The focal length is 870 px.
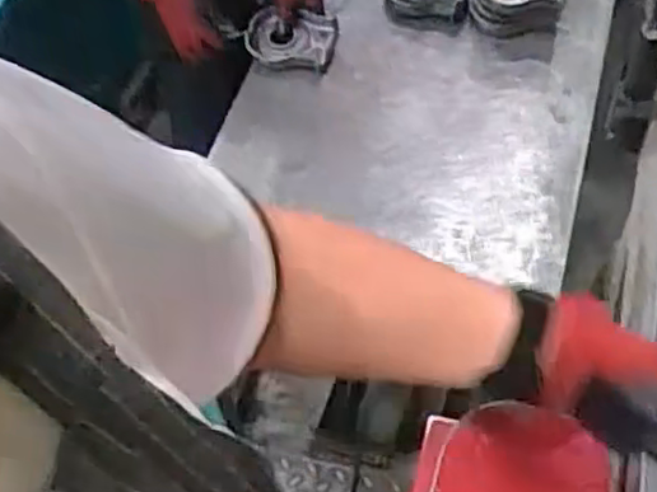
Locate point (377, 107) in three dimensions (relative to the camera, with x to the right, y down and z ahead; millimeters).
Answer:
(70, -193, 1219)

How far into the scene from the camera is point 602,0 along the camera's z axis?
4.894ft

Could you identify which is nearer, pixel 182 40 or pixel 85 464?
pixel 85 464

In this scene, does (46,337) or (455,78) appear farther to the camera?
(455,78)

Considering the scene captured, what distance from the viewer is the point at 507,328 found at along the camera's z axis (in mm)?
474

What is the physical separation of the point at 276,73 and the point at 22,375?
1.120 m

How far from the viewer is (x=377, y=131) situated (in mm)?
1212

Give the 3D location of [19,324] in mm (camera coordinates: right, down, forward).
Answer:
(-74, 19, 220)

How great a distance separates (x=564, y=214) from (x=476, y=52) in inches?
12.16

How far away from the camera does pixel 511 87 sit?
126.7cm

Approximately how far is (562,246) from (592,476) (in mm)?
611

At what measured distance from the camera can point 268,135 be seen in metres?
1.337

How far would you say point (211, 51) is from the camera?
1351 millimetres

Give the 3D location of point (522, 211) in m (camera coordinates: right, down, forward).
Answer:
(0.262, -0.047, 1.156)

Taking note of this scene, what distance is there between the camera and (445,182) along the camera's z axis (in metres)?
1.191

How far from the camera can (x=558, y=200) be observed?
3.894 ft

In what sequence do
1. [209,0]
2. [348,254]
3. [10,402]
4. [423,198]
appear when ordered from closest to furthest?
1. [10,402]
2. [348,254]
3. [423,198]
4. [209,0]

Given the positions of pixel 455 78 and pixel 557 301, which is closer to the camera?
pixel 557 301

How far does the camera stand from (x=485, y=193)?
1.173m

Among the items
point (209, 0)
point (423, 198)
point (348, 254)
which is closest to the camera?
point (348, 254)

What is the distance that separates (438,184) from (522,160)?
124 mm

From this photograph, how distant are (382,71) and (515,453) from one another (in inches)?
30.85

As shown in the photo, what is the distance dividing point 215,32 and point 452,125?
39.5 centimetres
